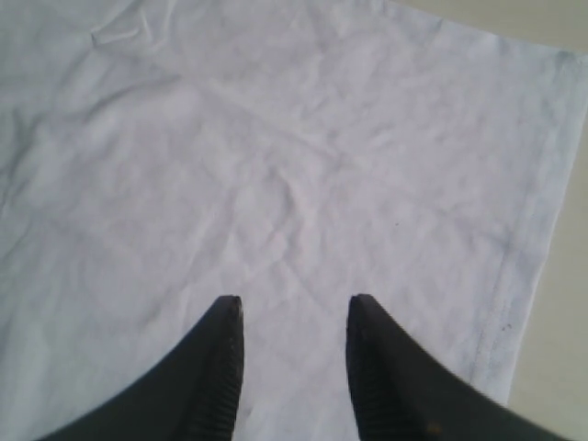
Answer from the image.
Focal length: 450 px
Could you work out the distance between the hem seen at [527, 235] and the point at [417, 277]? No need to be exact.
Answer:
69 mm.
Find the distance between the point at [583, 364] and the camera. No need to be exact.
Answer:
247 mm.
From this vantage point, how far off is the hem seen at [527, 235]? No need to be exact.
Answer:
265 mm.
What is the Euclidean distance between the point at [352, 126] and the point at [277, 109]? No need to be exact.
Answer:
49 mm.
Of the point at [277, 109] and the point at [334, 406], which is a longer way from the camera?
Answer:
The point at [277, 109].
